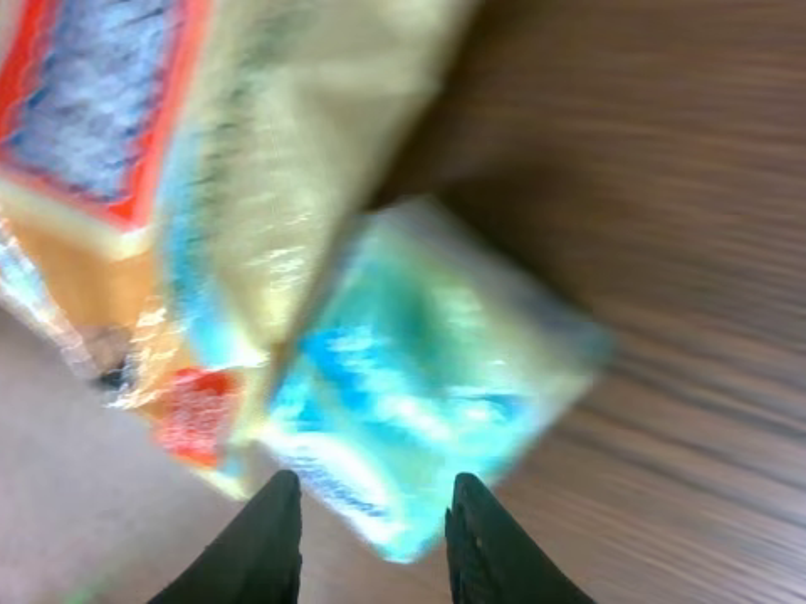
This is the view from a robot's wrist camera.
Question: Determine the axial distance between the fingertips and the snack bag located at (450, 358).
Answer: 1.0 inches from the fingertips.

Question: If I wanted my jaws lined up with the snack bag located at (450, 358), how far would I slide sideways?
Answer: Should be 0.6 inches to the right.

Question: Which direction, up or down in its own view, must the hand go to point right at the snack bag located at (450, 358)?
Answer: Move up in the image.

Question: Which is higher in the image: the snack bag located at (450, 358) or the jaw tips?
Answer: In the image, the snack bag located at (450, 358) appears higher than the jaw tips.

